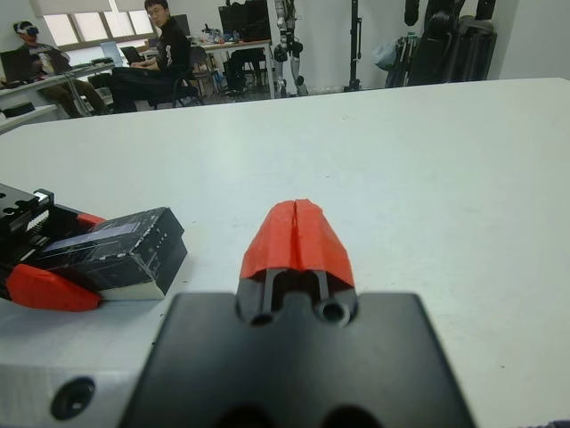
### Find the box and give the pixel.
[147, 288]

